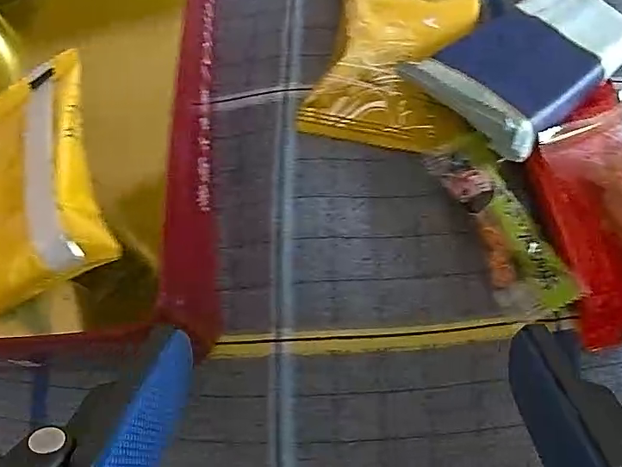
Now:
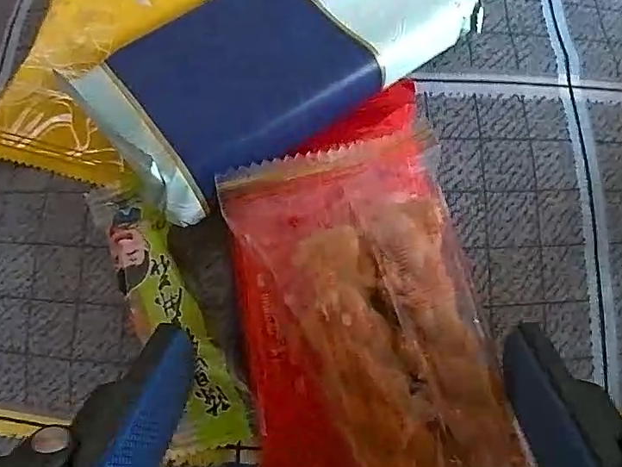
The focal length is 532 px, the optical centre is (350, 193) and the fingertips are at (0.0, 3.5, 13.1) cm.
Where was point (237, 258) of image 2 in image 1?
[545, 187]
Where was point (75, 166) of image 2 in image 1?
[391, 139]
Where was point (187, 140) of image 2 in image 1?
[522, 103]
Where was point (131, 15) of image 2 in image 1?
[423, 32]
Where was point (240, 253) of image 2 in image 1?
[549, 182]
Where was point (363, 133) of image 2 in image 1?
[597, 110]
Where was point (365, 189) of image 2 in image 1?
out of view
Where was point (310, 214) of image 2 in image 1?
[597, 150]
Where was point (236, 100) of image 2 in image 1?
[541, 82]
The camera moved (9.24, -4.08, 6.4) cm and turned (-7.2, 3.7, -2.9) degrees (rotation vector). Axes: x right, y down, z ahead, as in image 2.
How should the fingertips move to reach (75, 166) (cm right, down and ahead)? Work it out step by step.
Same point in image 1: (391, 139)
Lens distortion: too large to triangulate
Estimated depth ≈ 15.1 cm
Right of the camera ≈ -8.6 cm
Down from the camera ≈ -0.8 cm
From the fingertips = (right, down, depth) - fingertips = (-8.6, -0.8, 15.1) - (0.0, 3.5, 13.1) = (-8.6, -4.3, 2.0) cm
Is that point where the fingertips would close? no
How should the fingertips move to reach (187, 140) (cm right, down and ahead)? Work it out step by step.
Same point in image 1: (522, 103)
Lens distortion: small
Without the rotation = (522, 103) rotated by (7.2, -3.7, 2.9) degrees = (495, 43)
Disparity in x = 495 - 187 = 308 px
Pixels from centre = 495 - 350 = 145 px
Depth = (focal length · move right - pixels from centre · move ahead) / disparity = (532 · 9.24 - 145 · 6.4) / 308 = (4915.68 - 928) / 308 = 3987.68 / 308 = 12.9 cm
Right of the camera ≈ -4.1 cm
Down from the camera ≈ -1.4 cm
From the fingertips = (right, down, depth) - fingertips = (-4.1, -1.4, 12.9) - (0.0, 3.5, 13.1) = (-4.1, -4.9, -0.2) cm
Is that point where the fingertips would close? no
